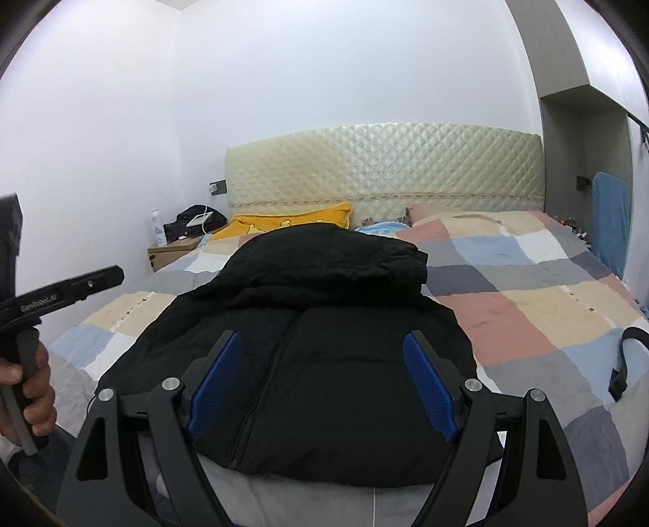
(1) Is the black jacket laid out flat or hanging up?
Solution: It is laid out flat.
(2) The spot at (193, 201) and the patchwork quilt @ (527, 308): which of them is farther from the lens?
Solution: the spot at (193, 201)
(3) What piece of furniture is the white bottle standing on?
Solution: The wooden nightstand
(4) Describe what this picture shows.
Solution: A gripper with blue pads is held in front of a black jacket lying on a bed with a checked, multicoloured cover, in a bedroom with white walls and a cream headboard.
